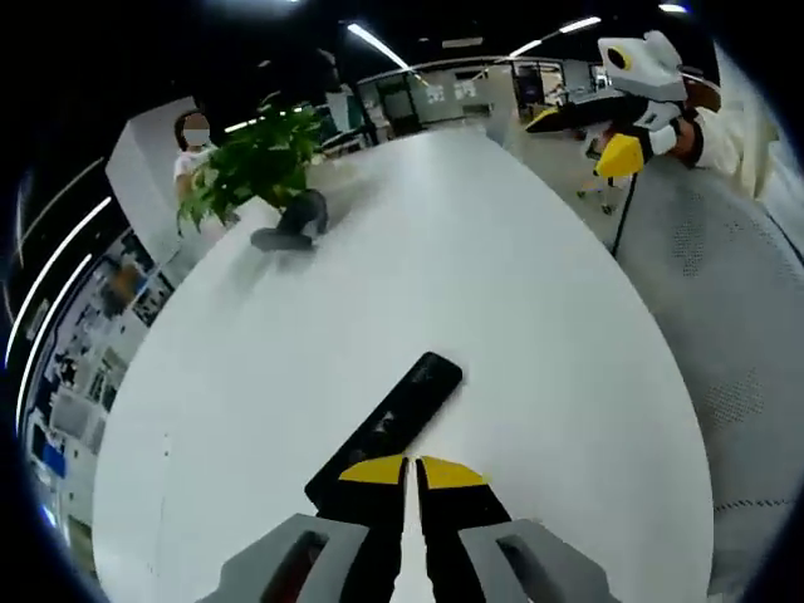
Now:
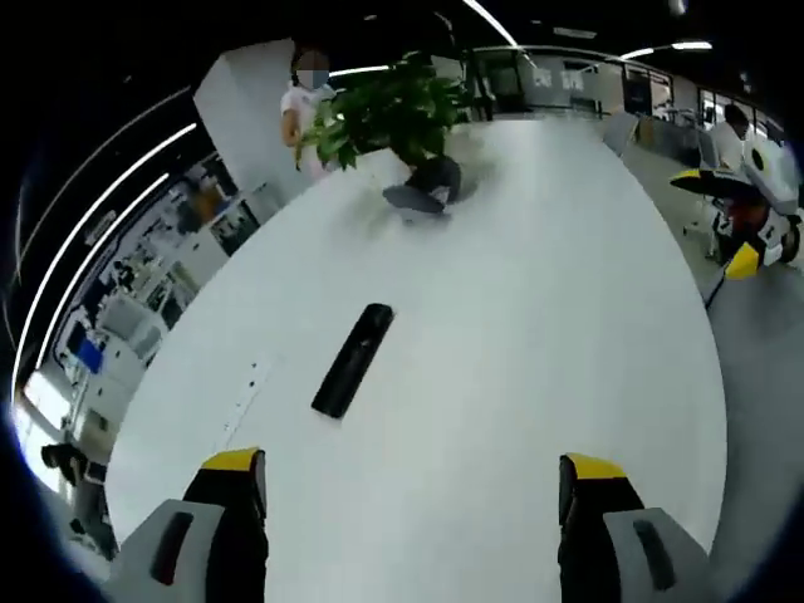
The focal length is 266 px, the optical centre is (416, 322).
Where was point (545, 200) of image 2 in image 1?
[417, 205]
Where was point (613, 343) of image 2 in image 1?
[502, 329]
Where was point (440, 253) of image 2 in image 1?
[309, 287]
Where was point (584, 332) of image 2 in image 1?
[463, 327]
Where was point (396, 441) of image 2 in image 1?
[281, 492]
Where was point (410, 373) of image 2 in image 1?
[283, 419]
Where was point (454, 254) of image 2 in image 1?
[321, 285]
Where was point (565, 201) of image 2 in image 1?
[439, 200]
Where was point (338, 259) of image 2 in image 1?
[224, 317]
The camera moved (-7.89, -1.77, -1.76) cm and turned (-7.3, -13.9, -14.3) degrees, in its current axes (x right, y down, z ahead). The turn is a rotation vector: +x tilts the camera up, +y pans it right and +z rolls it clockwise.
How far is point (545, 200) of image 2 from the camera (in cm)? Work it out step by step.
Same point in image 1: (417, 205)
Lens distortion: too large to triangulate
Depth by eye ≈ 42.0 cm
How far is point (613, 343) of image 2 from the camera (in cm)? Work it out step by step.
Same point in image 1: (502, 329)
Lens distortion: too large to triangulate
Depth by eye ≈ 22.2 cm
